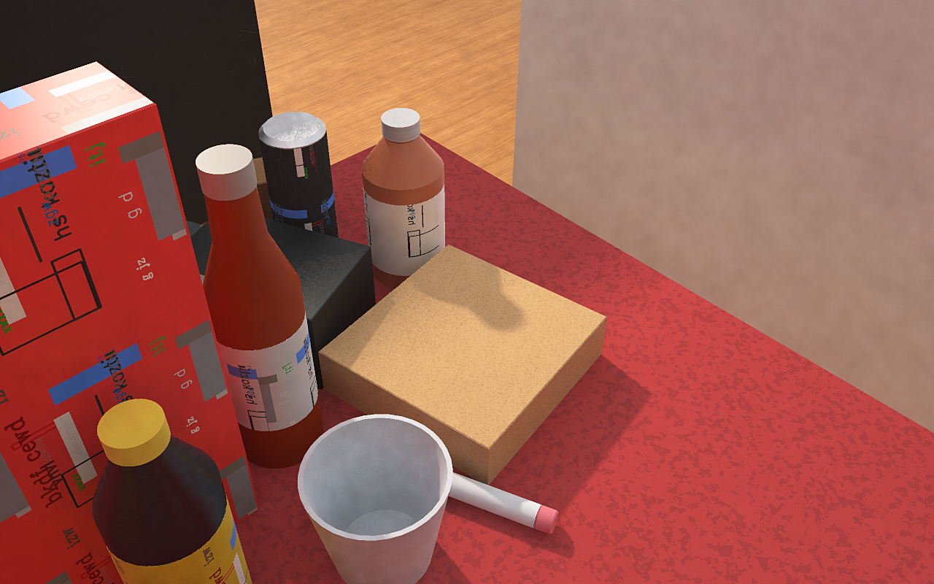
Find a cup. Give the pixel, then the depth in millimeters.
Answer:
(377,496), 560 millimeters

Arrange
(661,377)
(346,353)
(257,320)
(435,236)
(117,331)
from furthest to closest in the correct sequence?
(435,236)
(661,377)
(346,353)
(257,320)
(117,331)

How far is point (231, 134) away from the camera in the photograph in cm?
117.2

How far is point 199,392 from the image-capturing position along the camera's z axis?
1.574ft

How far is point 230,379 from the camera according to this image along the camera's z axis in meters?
0.54

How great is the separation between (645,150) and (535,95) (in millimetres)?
166

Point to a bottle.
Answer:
(257, 316)

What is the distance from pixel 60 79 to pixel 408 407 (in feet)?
0.99

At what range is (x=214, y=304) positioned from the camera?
0.51 meters

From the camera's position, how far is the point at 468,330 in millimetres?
642

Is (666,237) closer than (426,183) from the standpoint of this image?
No

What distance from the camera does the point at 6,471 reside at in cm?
41.4

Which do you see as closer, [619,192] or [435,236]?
[435,236]

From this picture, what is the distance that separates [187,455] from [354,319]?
0.26 meters

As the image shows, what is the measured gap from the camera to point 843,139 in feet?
2.51

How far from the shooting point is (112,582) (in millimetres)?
505

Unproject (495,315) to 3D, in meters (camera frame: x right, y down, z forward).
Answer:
(0.021, 0.018, 0.655)

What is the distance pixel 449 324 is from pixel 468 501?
139 mm

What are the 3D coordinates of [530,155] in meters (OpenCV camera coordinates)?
(0.080, -0.172, 1.091)
